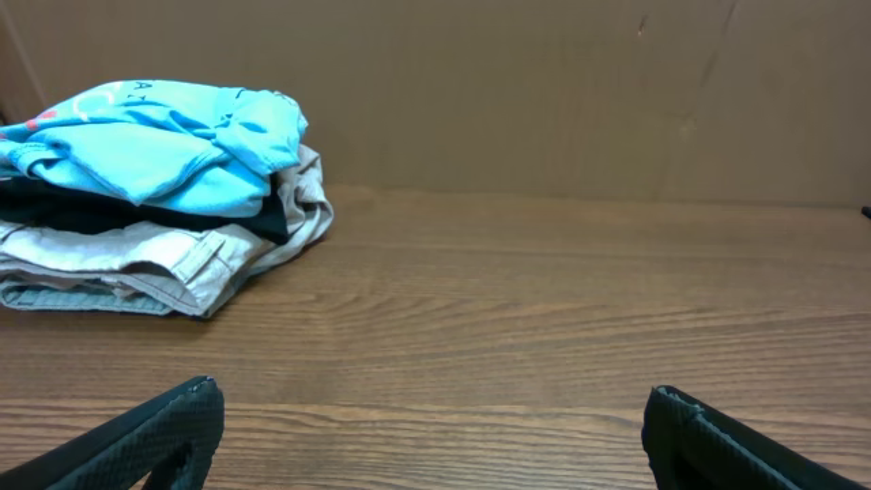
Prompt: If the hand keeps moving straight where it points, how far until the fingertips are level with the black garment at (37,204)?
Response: Around 22.7 centimetres to go.

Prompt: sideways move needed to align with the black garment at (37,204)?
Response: Roughly 29.1 centimetres to the left.

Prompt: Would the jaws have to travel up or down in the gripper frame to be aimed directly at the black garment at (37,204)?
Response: Move the gripper down.

